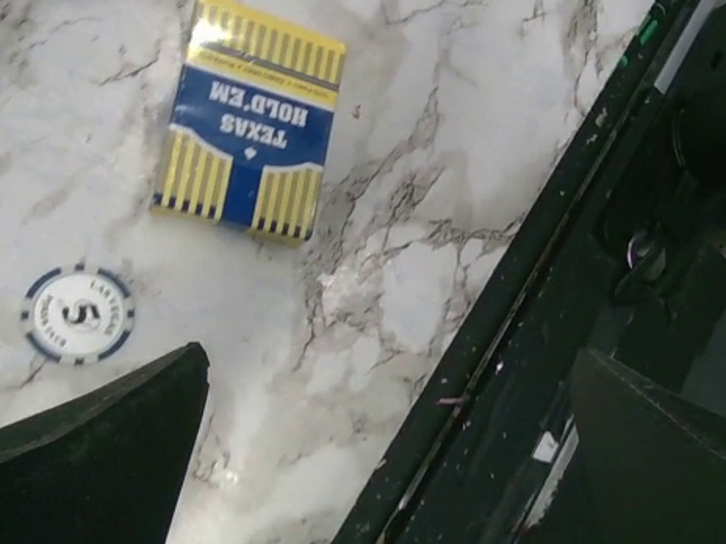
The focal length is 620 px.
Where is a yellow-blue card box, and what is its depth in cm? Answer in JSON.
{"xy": [247, 139], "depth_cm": 25.4}
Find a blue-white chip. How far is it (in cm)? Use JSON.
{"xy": [77, 316], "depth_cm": 24.3}
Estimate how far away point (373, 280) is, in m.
0.299
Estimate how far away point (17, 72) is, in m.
0.238
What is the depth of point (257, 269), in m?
0.275
